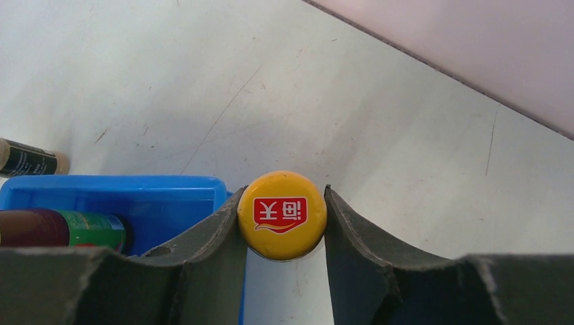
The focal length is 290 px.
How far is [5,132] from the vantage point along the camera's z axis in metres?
0.359

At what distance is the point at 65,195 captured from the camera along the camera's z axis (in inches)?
10.50

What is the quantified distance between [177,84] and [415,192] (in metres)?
0.288

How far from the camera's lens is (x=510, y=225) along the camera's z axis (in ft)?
0.874

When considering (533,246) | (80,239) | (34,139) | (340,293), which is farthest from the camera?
(34,139)

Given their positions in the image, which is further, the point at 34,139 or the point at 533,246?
the point at 34,139

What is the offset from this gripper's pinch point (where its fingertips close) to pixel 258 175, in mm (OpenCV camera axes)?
(-31, -4, 157)

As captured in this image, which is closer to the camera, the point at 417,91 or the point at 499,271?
the point at 499,271

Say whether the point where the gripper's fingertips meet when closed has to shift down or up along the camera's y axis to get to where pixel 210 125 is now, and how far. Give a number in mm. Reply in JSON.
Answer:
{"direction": "up", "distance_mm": 58}

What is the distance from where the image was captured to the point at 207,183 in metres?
0.221

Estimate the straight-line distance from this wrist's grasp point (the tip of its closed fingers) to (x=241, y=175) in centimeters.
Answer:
16.7

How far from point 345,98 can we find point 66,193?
0.284 metres

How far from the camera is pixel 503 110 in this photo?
289 mm

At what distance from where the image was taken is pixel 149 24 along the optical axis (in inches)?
14.45

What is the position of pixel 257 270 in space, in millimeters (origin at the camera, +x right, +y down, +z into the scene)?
(-31, 106, 286)

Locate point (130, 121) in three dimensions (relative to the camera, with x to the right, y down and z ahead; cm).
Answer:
(-18.7, -4.8, 34.0)

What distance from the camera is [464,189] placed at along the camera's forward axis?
27.8 cm

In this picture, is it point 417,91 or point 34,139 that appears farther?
point 34,139

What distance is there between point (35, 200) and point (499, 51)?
429 mm

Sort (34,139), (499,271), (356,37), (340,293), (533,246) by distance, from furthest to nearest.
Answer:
(34,139)
(356,37)
(533,246)
(340,293)
(499,271)

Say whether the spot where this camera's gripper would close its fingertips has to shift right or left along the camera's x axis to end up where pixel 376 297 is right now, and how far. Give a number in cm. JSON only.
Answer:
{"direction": "right", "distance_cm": 1.9}

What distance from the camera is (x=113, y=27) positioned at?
1.224 ft

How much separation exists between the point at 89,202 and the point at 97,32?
0.753 feet

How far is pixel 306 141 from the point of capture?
308 mm

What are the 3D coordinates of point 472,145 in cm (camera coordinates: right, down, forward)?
(18.1, -1.7, 28.6)

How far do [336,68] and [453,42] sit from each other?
114 millimetres

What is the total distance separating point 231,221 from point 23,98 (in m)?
0.429
